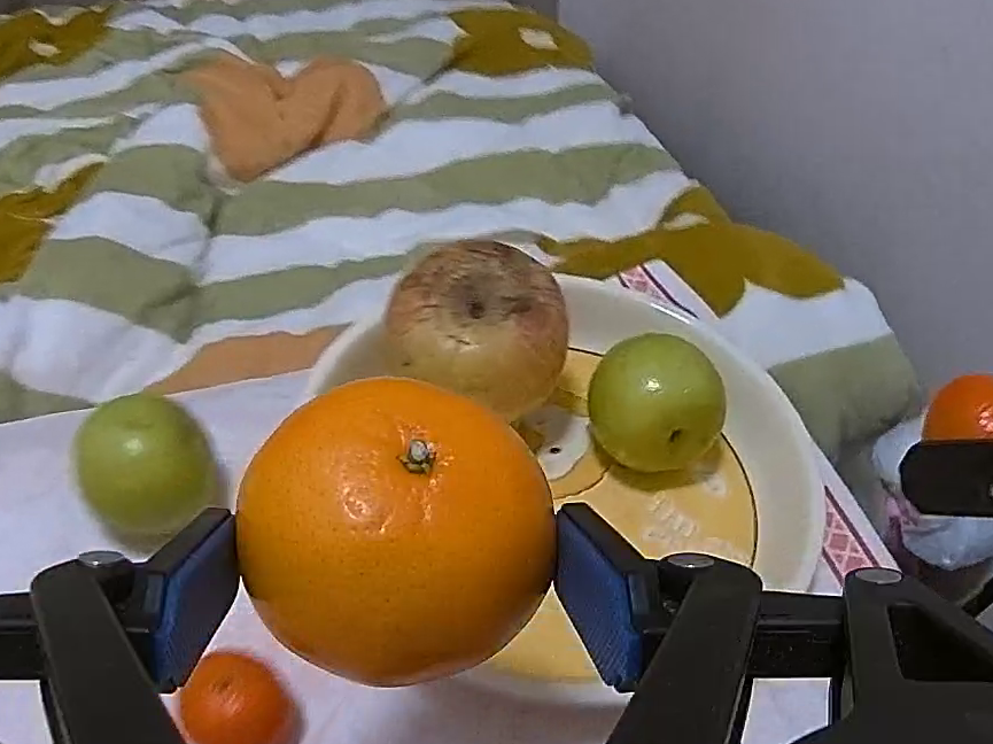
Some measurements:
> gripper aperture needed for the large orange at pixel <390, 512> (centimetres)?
It's about 5.2 centimeters across.
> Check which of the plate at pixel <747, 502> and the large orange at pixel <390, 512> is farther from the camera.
My answer is the plate.
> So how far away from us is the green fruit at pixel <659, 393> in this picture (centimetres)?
Its depth is about 30.9 centimeters.
